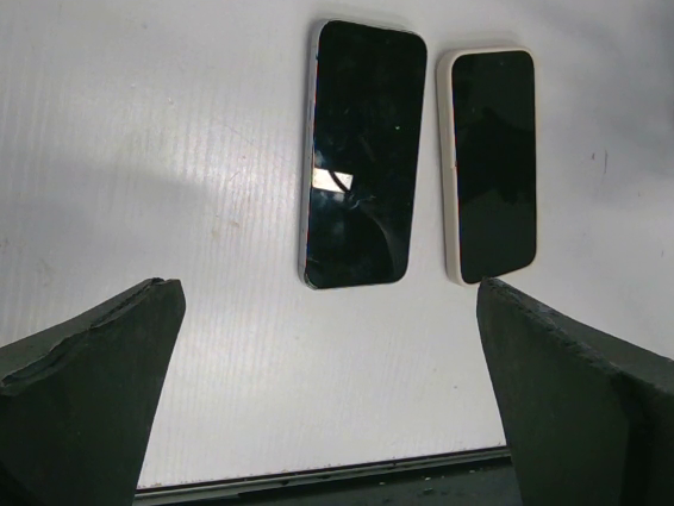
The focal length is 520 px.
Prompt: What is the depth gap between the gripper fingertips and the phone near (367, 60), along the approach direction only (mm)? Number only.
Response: 165

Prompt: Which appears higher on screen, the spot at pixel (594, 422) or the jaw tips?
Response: the jaw tips

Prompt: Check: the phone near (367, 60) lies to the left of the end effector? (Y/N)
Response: N

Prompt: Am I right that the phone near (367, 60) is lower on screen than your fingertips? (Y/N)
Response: N

